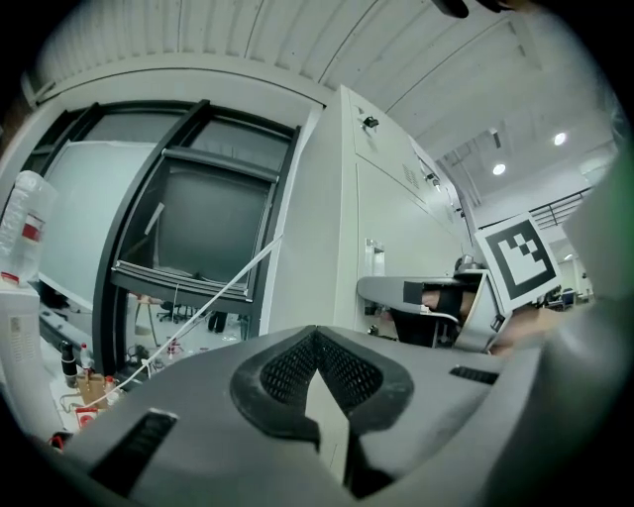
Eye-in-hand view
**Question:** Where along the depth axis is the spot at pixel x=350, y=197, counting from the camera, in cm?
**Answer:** 21.2cm

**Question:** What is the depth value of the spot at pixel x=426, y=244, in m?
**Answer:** 0.299m

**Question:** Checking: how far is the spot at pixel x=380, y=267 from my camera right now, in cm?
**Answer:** 20.9cm

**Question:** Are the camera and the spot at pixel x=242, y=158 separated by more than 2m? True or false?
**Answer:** False

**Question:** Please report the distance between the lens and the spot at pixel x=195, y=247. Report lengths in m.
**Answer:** 0.785m

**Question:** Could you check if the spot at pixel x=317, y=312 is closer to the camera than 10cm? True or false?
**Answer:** False

